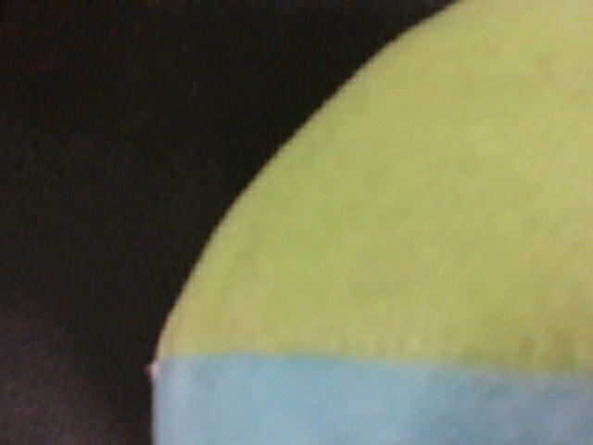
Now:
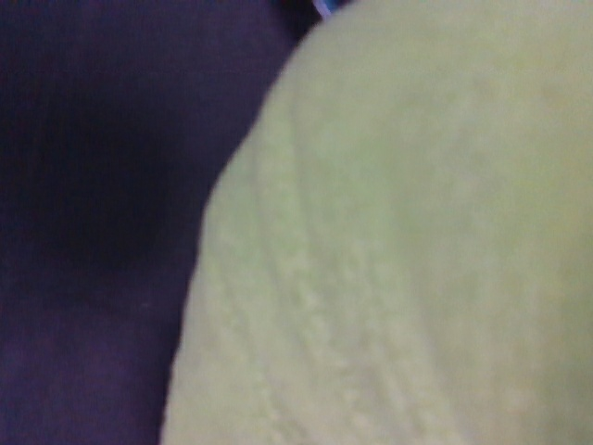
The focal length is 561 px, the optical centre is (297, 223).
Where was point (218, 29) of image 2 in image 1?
out of view
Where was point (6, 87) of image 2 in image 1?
out of view
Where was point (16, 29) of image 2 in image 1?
out of view
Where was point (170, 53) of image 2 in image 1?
out of view
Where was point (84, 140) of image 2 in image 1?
out of view
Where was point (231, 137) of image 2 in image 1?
out of view
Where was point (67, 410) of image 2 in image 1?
out of view
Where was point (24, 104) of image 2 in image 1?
out of view
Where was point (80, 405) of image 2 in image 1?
out of view
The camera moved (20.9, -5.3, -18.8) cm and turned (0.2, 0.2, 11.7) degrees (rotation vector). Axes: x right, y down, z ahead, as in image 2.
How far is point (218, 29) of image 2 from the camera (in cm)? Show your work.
Match in image 1: out of view, so can't triangulate
Depth by eye ≈ 30.0 cm
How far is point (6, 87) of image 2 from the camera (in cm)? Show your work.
Match in image 1: out of view, so can't triangulate
Depth by eye ≈ 30.1 cm
